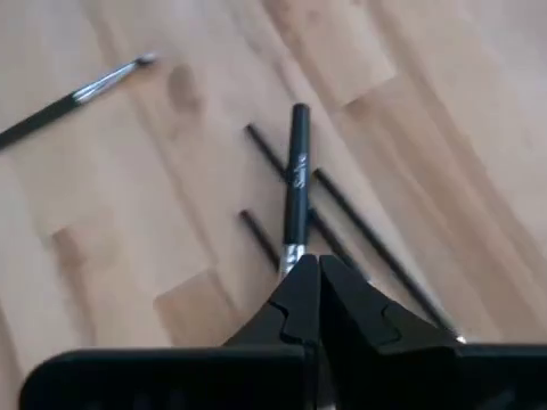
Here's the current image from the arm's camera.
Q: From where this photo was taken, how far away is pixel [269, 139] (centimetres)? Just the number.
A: 20.3
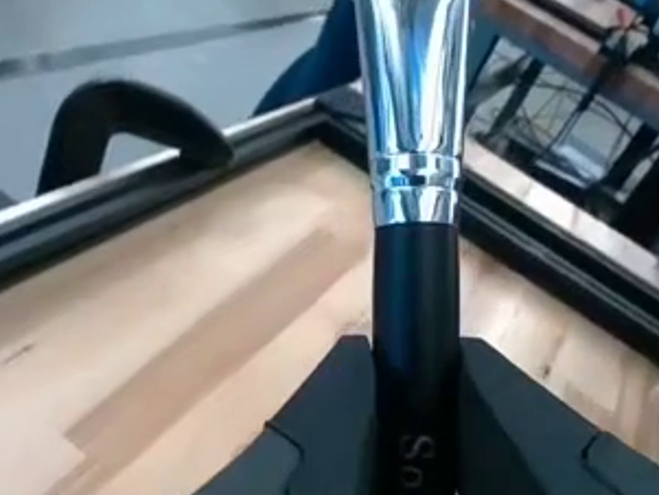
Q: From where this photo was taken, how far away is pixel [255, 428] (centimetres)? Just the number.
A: 30.8
